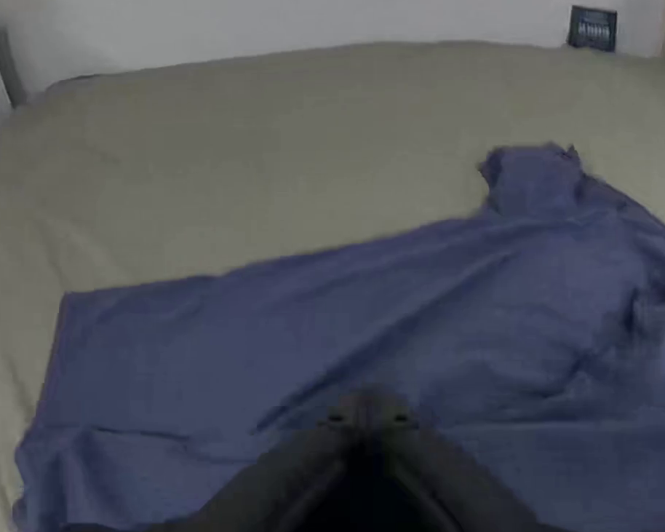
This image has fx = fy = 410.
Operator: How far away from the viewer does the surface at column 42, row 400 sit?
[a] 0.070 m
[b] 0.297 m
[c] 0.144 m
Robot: b
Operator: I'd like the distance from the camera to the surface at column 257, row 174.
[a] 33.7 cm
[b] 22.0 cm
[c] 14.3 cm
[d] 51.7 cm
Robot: d
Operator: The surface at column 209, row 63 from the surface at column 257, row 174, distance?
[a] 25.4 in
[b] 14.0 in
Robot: a
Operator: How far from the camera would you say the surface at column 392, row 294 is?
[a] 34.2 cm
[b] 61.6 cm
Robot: a
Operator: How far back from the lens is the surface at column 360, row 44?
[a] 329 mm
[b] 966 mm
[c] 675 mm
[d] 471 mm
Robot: b
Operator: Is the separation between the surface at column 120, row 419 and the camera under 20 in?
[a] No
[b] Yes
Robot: b
